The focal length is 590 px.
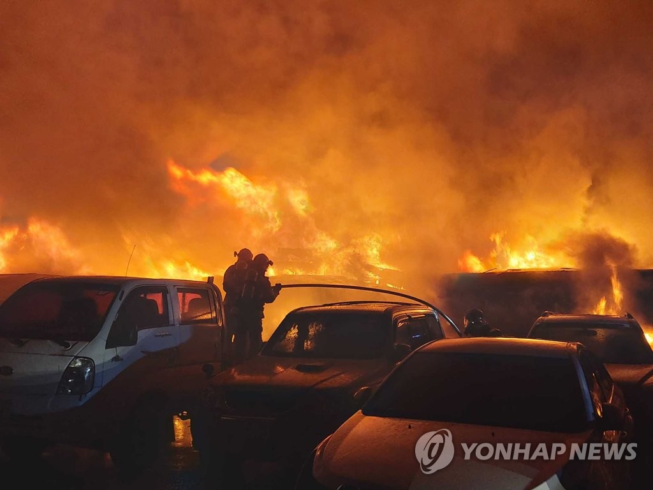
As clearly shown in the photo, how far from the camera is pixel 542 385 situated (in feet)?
13.7

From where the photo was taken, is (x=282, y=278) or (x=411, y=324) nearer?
(x=411, y=324)

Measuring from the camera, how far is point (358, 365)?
6.21 m

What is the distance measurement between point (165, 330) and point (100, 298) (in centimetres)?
117

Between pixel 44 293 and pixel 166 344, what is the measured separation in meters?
1.43

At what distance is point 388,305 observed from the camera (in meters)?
7.58

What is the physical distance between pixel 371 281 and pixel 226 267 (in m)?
7.93

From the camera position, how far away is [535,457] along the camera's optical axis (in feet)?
11.3

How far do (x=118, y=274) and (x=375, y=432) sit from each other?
100 feet

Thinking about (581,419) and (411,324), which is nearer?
(581,419)

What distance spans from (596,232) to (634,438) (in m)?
30.0

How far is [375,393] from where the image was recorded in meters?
4.49

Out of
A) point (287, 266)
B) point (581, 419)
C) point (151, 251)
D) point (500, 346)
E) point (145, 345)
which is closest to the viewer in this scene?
point (581, 419)

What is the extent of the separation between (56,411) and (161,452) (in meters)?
1.32

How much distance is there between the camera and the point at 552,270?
21703 mm

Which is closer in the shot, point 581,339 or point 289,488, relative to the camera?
point 289,488

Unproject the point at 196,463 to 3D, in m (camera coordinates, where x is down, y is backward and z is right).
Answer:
(2.28, -6.19, -1.36)

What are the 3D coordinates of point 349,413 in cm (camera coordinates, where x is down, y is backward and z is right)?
(156, -550, 21)

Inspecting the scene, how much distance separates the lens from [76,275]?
21.4 feet

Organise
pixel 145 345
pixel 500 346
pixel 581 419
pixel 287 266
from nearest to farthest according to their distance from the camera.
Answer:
pixel 581 419 < pixel 500 346 < pixel 145 345 < pixel 287 266

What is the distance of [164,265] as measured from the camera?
26812mm

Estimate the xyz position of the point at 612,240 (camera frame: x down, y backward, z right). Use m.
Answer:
(-0.24, -29.80, 14.38)

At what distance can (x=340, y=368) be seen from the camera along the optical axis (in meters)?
6.07
